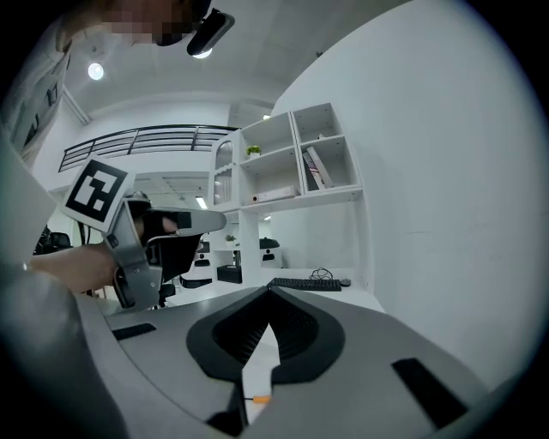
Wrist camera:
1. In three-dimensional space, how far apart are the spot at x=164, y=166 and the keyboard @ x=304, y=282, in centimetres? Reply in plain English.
From the spot at x=164, y=166 to the keyboard @ x=304, y=282 it is 228.2 cm.
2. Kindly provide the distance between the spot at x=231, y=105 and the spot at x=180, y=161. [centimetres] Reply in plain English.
A string stretched from the spot at x=231, y=105 to the spot at x=180, y=161 would measure 157.8 cm.
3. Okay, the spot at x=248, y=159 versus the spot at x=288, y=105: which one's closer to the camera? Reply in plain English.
In the depth comparison of the spot at x=248, y=159 and the spot at x=288, y=105, the closer one is the spot at x=248, y=159.
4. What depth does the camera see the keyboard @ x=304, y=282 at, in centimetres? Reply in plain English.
From the lens, the keyboard @ x=304, y=282 is about 70.0 cm away.
